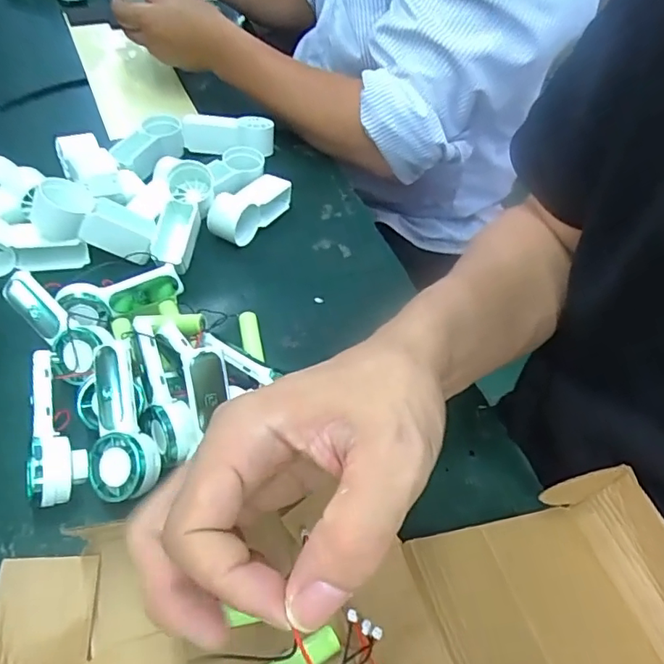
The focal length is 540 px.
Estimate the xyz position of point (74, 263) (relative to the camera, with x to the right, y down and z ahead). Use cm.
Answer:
(-21.7, -5.8, 45.2)

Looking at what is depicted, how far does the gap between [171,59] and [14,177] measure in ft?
0.85

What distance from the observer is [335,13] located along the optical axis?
1.996 feet

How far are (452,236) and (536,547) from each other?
1.680 ft

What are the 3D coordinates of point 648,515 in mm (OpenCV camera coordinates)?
(179, 104, 304)

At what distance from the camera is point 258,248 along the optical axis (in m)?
0.48

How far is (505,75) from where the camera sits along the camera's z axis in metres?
0.48

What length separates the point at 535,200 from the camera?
0.35 meters

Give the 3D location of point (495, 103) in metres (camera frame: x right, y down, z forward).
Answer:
(0.157, -0.220, 0.515)

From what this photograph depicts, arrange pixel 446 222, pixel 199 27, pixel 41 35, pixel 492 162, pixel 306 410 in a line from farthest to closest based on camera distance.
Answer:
1. pixel 41 35
2. pixel 446 222
3. pixel 492 162
4. pixel 199 27
5. pixel 306 410

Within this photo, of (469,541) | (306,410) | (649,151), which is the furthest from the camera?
(469,541)

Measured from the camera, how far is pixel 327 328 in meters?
0.43

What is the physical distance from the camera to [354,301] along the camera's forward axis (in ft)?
1.48

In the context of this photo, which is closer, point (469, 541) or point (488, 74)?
point (469, 541)

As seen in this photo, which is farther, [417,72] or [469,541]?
[417,72]

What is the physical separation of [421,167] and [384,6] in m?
0.16

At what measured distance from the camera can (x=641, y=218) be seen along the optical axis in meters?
0.27

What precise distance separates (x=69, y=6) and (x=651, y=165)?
95.2cm

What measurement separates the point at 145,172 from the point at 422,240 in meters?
0.38

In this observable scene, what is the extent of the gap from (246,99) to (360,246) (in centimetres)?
27.2

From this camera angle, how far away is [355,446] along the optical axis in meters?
0.18

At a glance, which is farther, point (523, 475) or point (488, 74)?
point (488, 74)

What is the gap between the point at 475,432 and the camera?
375mm
